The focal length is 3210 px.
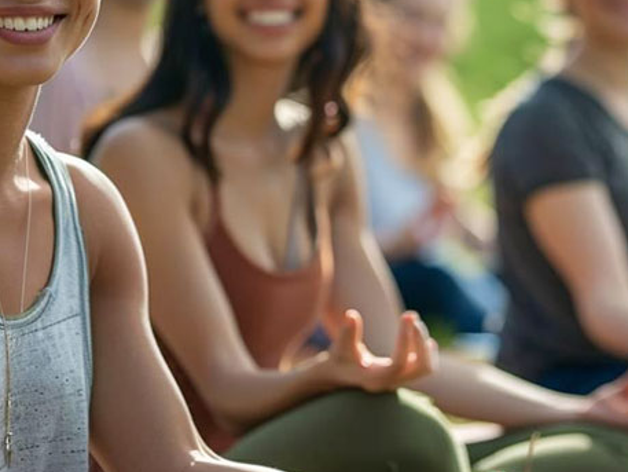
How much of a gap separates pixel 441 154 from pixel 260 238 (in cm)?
633

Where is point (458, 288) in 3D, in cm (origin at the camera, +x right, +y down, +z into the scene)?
(52, 19, 1161)

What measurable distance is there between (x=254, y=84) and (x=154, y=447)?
2.28m

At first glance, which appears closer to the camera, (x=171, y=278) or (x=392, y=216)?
(x=171, y=278)

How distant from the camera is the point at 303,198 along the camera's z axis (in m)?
6.38

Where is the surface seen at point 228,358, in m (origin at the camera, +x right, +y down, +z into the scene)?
(-0.15, 0.22, 5.67)

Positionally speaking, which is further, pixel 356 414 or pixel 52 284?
pixel 356 414

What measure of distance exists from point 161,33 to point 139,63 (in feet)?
9.13

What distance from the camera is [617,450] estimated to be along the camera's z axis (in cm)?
635

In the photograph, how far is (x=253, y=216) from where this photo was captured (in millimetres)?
6222

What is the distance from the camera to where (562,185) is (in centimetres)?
761

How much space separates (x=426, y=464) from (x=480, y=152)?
385 centimetres

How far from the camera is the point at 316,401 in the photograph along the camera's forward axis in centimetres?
543

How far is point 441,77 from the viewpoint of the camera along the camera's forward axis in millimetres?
13198

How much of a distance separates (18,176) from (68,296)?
6.7 inches

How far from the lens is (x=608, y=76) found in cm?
813

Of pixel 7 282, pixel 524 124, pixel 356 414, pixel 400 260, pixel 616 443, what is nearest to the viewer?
pixel 7 282

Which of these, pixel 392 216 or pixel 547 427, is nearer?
pixel 547 427

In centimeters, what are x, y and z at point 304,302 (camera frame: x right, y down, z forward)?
(-2, 13, 629)

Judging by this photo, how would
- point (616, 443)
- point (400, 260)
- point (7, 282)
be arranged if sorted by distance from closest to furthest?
point (7, 282)
point (616, 443)
point (400, 260)

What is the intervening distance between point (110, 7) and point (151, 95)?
9.71 ft

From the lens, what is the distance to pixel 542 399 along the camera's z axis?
6.56 meters

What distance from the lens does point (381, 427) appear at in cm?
534
